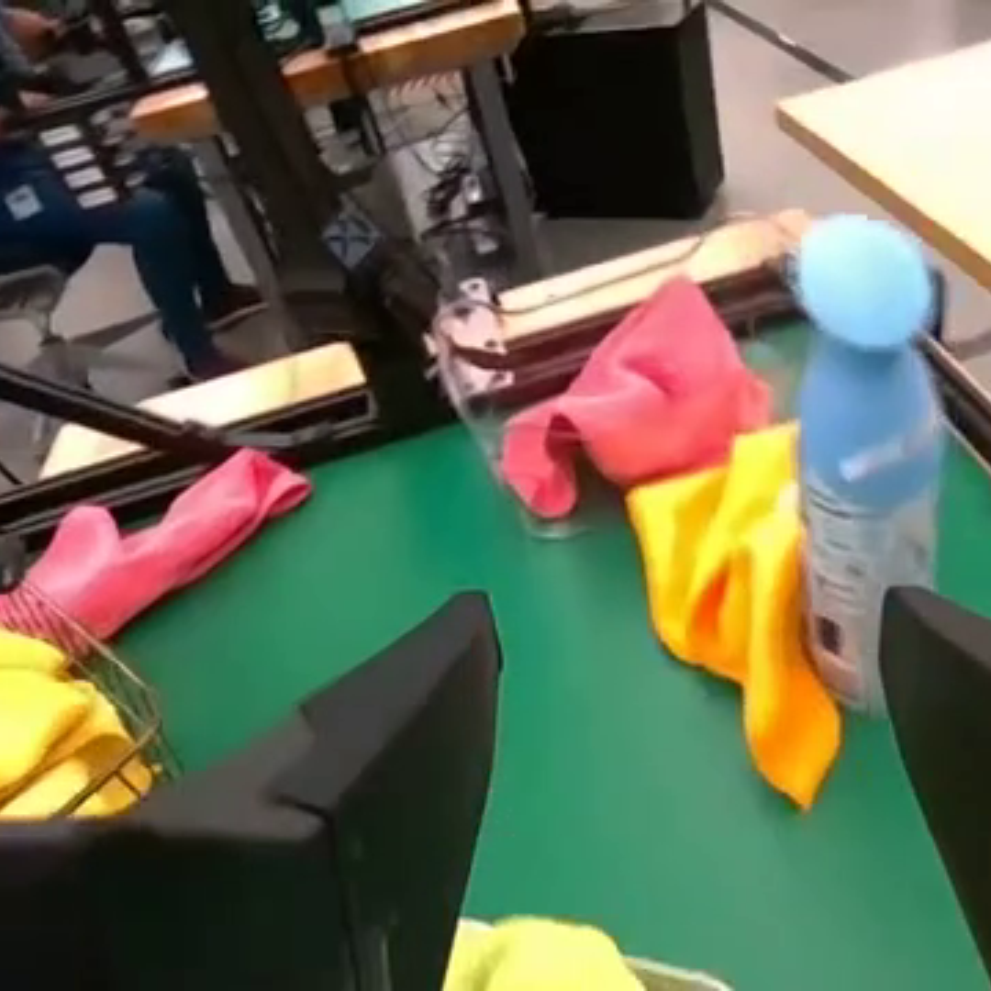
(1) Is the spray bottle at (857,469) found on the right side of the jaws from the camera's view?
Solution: Yes
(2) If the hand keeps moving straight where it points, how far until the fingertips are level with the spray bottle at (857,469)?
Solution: Still 24.3 centimeters.
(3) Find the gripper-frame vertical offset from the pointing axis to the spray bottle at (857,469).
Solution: It's 6.0 centimeters down.
